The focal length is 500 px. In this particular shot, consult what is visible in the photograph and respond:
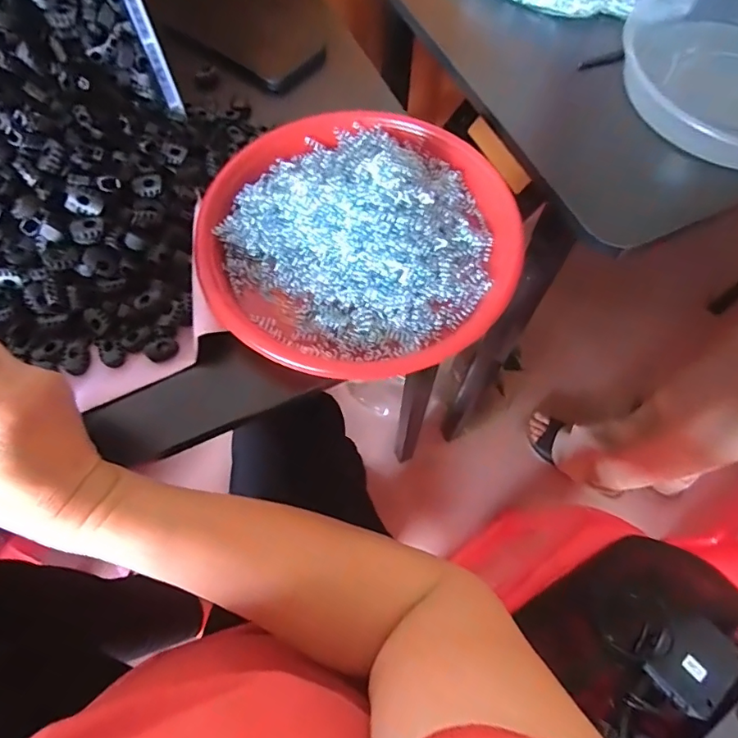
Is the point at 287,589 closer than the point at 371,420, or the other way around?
the point at 287,589

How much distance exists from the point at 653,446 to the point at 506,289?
520 mm

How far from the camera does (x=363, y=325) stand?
36.1 cm

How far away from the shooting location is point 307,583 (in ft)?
0.972

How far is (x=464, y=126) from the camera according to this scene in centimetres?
66.3

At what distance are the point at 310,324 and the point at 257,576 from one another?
0.173 m

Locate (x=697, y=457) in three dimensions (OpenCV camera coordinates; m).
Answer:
(0.431, 0.116, 0.652)

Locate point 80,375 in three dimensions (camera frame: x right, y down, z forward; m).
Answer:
(-0.203, 0.005, 0.354)

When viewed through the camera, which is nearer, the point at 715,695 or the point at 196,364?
the point at 196,364

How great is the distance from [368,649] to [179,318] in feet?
0.814

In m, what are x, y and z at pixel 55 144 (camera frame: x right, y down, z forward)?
(-0.217, -0.155, 0.347)

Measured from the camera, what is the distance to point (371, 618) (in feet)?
0.956

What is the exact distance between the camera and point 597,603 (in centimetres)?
50.9

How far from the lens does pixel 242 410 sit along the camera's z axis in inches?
13.61

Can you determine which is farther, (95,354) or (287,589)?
(95,354)

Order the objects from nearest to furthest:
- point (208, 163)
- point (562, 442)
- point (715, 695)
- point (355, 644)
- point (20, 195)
point (355, 644)
point (20, 195)
point (208, 163)
point (715, 695)
point (562, 442)

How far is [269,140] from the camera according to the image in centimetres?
41.7

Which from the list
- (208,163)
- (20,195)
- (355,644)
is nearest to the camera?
(355,644)

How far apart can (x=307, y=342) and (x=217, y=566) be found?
15.7 centimetres

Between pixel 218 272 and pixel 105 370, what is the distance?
0.345 ft

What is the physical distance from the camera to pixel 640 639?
48.3 centimetres

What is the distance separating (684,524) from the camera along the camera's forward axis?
1.112 m

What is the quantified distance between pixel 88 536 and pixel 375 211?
274 millimetres
